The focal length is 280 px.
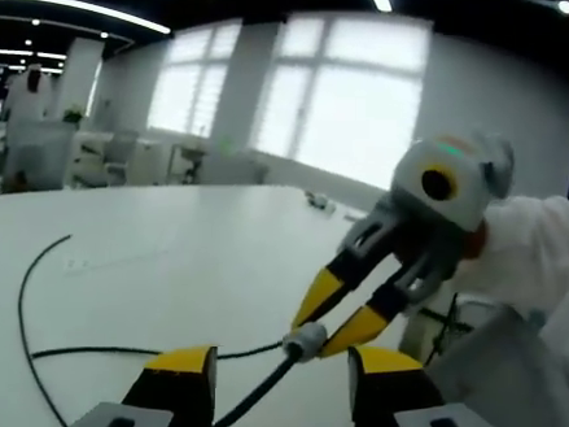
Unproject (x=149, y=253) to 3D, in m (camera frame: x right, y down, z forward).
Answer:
(-0.328, 0.096, 0.604)

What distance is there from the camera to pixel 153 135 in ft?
12.113

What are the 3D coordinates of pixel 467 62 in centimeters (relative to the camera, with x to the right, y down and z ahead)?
(154.3, -128.3, 166.9)

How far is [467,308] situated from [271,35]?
3.039 metres

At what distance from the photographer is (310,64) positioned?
2.423 m

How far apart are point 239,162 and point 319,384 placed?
63.82 inches

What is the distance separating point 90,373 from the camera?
0.244 m

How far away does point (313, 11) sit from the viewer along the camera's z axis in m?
2.284

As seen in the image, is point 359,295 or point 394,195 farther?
point 359,295

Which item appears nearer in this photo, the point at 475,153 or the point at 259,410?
the point at 475,153

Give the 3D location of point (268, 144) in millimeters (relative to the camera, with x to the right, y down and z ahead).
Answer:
(-159, -712, 2771)

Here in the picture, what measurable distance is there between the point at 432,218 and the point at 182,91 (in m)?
3.874

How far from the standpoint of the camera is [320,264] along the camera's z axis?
830 mm

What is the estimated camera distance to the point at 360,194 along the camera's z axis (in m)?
2.355

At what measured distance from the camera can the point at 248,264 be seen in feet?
2.311

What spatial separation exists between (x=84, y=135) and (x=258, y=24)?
8.389 feet

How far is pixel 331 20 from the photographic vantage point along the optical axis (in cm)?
223.3

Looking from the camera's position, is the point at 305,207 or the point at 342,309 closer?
the point at 342,309

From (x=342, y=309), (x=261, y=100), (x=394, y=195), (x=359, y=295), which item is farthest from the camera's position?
(x=261, y=100)

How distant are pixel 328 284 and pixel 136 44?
5.583 meters

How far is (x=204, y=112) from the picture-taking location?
3159 millimetres

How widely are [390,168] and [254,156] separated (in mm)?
1409

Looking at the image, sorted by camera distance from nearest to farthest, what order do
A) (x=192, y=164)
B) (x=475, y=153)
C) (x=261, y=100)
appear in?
1. (x=475, y=153)
2. (x=261, y=100)
3. (x=192, y=164)
